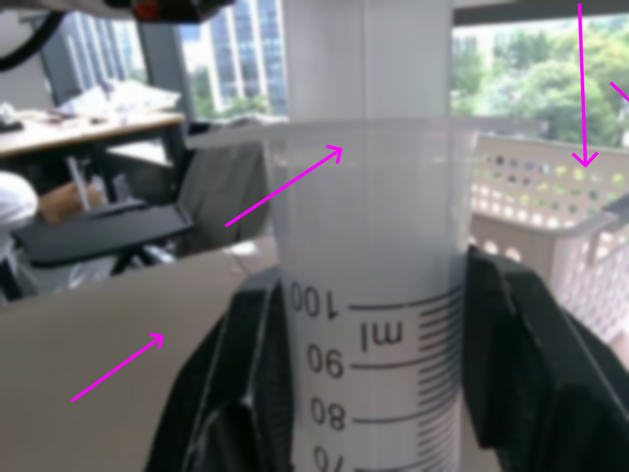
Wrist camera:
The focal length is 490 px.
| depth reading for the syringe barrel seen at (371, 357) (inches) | 3.1 |
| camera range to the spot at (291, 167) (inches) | 3.0 |
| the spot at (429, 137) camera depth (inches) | 2.8 |
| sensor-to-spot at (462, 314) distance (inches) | 3.3 |
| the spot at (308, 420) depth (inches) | 3.4 |
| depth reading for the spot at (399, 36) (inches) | 2.9 |
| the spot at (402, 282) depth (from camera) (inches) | 3.0 |
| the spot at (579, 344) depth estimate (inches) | 2.5 |
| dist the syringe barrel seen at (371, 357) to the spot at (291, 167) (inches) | 1.3 |
